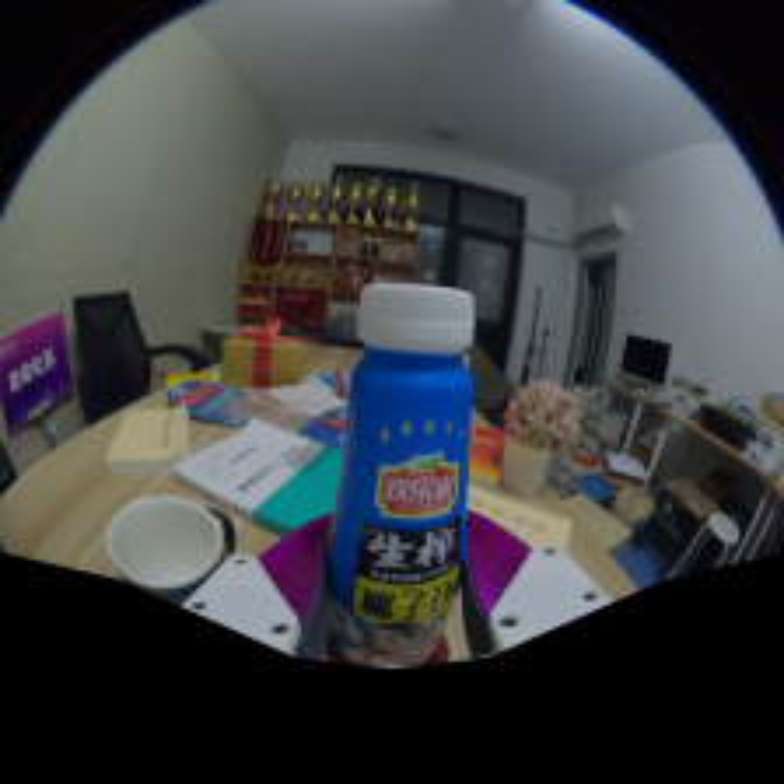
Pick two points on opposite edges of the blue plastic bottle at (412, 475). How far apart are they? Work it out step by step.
Real size ≈ 4.1 cm
Edges: (341, 468), (466, 482)
Size in pixels = √((466 - 341)² + (482 - 468)²) = 126 px
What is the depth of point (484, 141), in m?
2.394
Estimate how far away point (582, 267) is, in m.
3.108
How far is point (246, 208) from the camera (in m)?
2.447
